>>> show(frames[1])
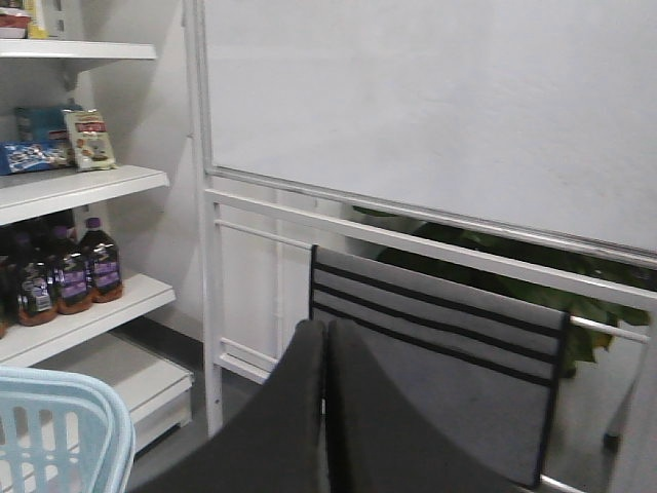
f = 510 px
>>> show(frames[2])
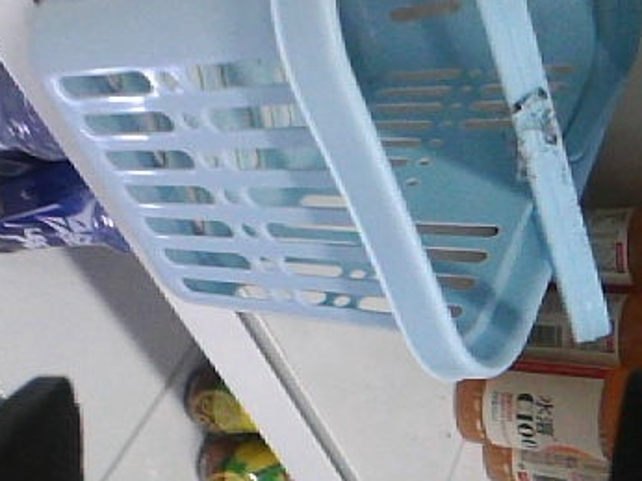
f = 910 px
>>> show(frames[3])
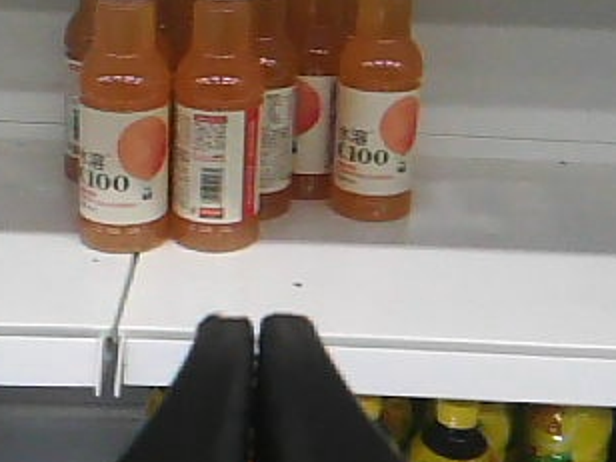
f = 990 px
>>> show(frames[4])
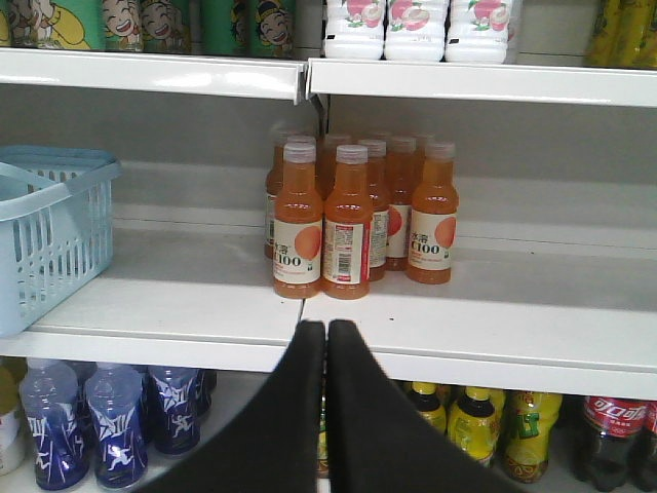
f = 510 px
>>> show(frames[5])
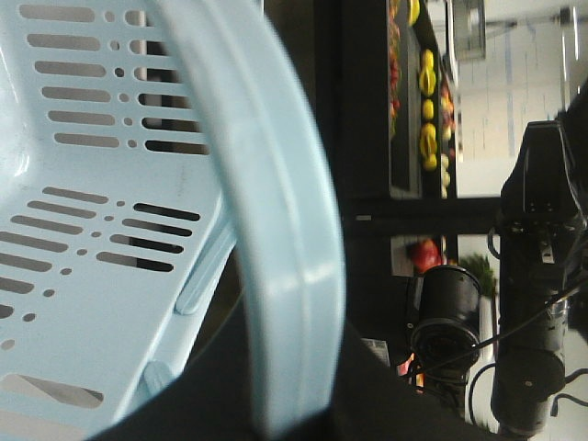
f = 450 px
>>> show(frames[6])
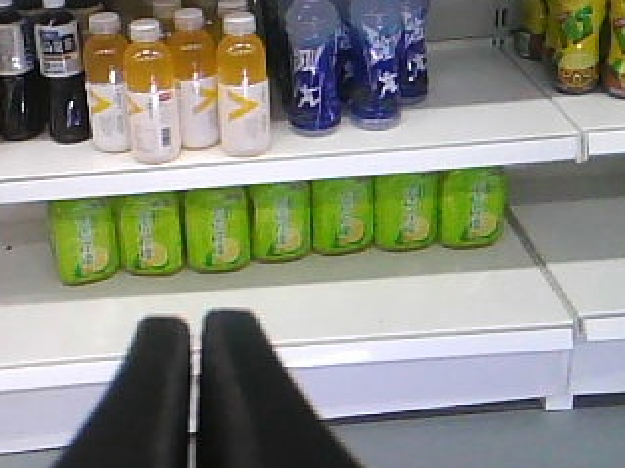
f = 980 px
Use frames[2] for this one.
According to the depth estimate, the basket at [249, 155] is 32.7 centimeters from the camera.
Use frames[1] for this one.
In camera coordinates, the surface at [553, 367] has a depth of 67.4 centimeters.
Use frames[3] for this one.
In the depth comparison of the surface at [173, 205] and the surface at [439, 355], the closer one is the surface at [439, 355].
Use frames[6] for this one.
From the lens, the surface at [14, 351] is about 134.5 centimeters away.
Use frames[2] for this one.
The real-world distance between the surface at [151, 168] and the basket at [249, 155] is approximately 4.3 centimeters.
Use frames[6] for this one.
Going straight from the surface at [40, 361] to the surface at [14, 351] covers 4.6 centimeters.
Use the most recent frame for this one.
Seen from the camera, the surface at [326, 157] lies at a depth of 129.1 centimeters.
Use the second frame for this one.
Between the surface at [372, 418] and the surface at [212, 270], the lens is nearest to the surface at [212, 270].
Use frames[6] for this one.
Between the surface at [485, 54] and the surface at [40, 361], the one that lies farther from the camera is the surface at [485, 54].
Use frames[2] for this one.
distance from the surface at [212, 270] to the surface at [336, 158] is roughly 11.8 centimeters
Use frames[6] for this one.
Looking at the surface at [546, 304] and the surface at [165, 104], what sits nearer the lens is the surface at [165, 104].
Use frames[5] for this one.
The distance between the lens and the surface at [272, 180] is 6.4 centimeters.
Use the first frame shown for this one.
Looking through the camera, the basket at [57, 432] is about 36.3 centimeters away.
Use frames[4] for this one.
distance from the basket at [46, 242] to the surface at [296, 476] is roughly 59.6 centimeters
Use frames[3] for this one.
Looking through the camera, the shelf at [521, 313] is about 65.0 centimeters away.
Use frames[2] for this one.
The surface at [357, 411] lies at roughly 58.0 centimeters from the camera.
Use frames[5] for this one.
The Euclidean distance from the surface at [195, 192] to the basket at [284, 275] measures 25.5 centimeters.
